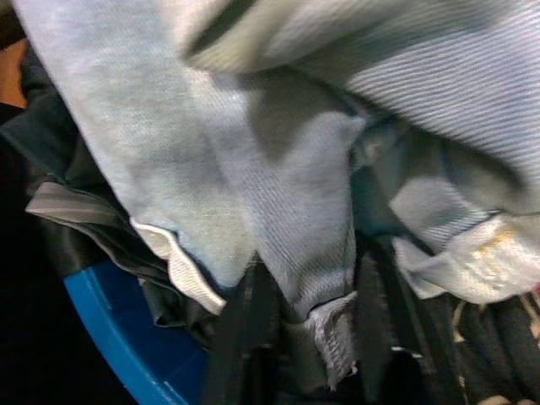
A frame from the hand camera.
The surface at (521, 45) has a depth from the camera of 6cm.
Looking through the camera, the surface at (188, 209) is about 10cm away.
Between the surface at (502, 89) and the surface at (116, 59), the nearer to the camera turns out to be the surface at (502, 89).
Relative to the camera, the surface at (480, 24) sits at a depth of 6cm.
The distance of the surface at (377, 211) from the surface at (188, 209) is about 5cm.
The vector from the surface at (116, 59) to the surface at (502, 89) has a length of 8cm.
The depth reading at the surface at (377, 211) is 10cm.
